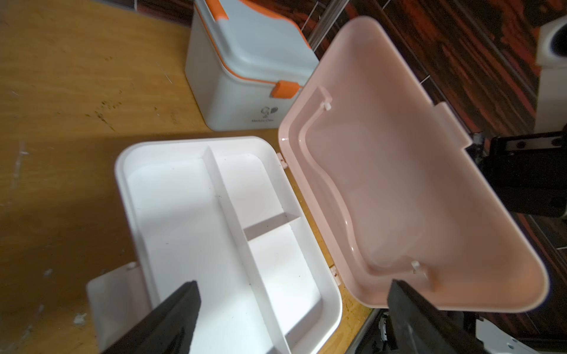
Tell me how far into the scene the point at (315,281) sits, measured from the camera. Round it.
23 cm
Tell me how far into the scene the point at (423,70) sits, measured from the camera. Round it.
51 cm
Tell me how far into the scene the point at (485,95) sits, measured from the camera. Round it.
44 cm
Tell me how far into the scene the point at (329,93) sits, measured from the camera. Round it.
19 cm
Tell me how far into the scene the point at (144,163) sits, measured from the camera. Round it.
16 cm
